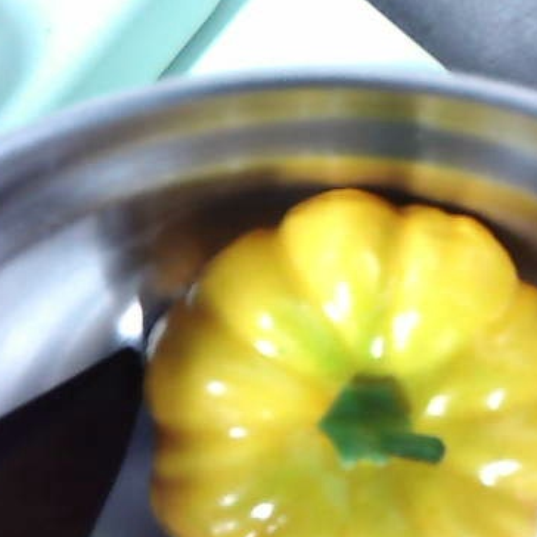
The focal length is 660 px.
> distance gripper fingertips→the yellow-orange pumpkin?
My estimate: 0.9 inches.
